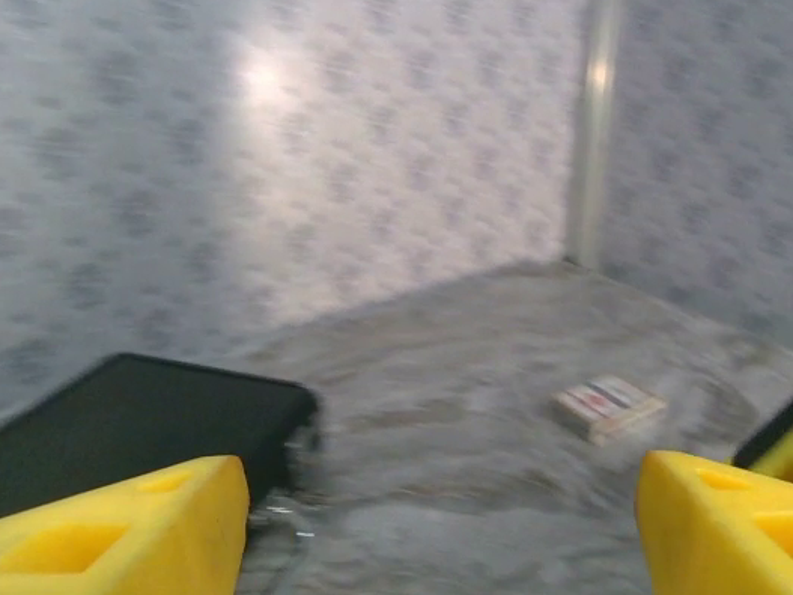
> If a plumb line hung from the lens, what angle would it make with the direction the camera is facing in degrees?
66
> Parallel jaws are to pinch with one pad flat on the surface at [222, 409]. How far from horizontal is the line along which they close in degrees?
90
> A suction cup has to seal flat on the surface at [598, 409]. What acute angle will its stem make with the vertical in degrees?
1
